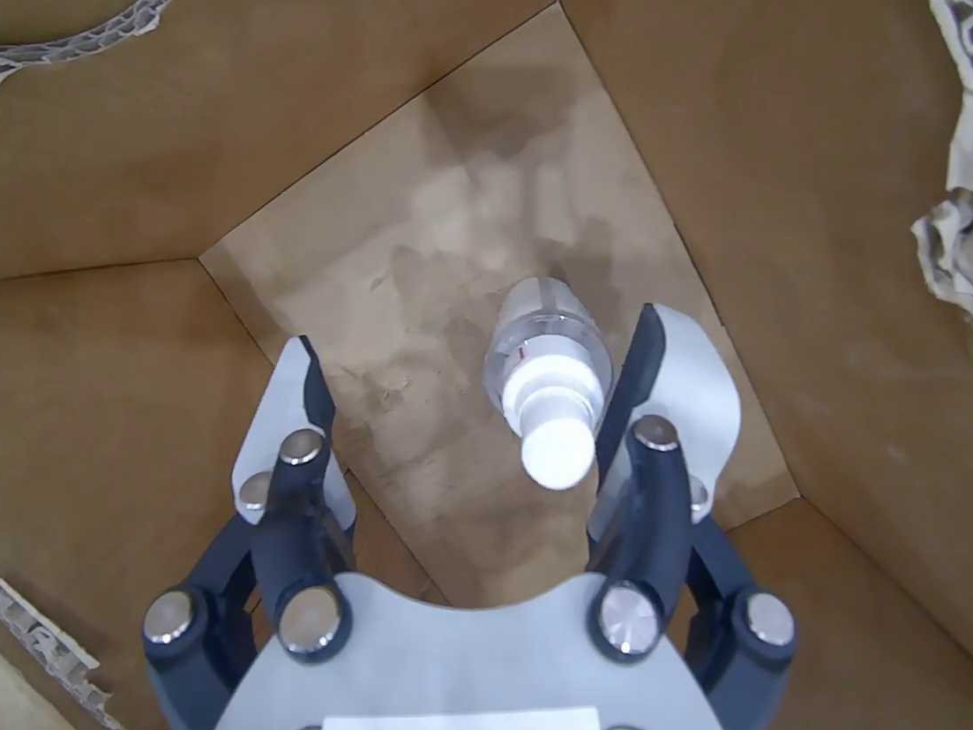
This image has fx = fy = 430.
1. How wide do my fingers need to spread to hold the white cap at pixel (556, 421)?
1.4 cm.
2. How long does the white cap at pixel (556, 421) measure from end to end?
2.0 cm.
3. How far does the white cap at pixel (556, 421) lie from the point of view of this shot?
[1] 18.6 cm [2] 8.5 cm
[2] 8.5 cm
